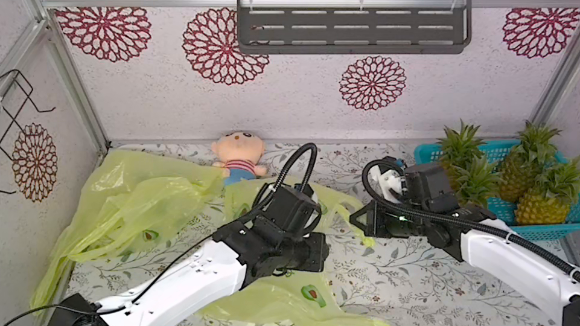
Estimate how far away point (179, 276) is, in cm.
52.2
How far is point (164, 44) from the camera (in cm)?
104.9
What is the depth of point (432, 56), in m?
1.08
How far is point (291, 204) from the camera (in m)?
0.64
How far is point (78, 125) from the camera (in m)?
1.18
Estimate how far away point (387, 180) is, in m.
0.82
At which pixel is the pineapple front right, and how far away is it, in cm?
(549, 201), 95.2 cm
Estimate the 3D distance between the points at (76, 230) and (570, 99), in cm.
123.2
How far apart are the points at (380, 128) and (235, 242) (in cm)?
77.2
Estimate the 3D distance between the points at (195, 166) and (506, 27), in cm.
78.6
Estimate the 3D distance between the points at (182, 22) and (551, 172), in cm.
85.3
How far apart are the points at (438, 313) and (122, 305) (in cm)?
67.6
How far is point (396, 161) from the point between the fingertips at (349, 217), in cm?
14.5
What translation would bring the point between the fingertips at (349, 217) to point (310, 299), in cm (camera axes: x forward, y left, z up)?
-5.3, 7.8, -14.8
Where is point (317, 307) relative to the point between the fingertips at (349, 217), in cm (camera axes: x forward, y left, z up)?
-6.6, 6.7, -15.9
